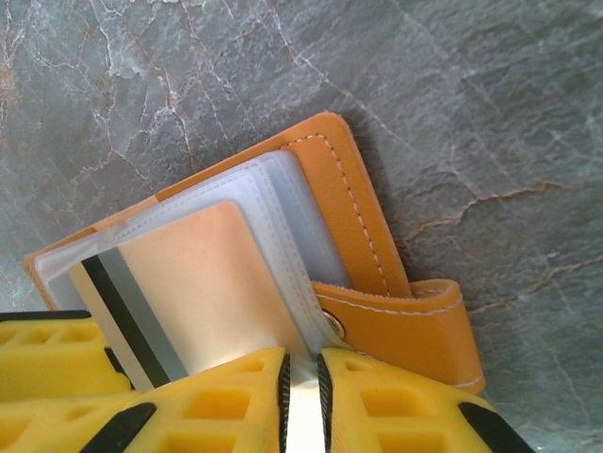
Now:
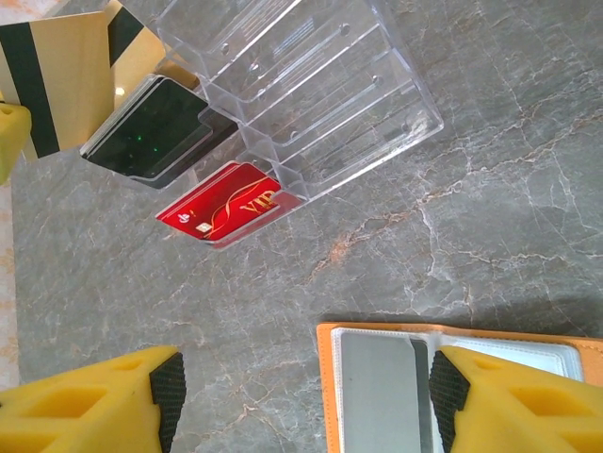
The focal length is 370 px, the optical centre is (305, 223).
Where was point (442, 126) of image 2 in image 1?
out of view
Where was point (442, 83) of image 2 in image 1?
out of view
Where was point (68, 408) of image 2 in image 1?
on the gripper
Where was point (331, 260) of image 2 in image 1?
[6, 103]
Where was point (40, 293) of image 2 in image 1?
out of view
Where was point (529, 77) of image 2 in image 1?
out of view
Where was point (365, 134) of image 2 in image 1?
out of view
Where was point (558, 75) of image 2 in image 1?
out of view
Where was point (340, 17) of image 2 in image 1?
out of view
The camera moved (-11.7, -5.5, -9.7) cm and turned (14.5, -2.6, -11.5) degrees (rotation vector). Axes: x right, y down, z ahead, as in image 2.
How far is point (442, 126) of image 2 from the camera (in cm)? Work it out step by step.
In image 1: out of view, so can't triangulate
Depth by eye ≈ 21.2 cm
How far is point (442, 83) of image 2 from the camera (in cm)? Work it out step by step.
In image 1: out of view, so can't triangulate
Depth by eye ≈ 21.2 cm
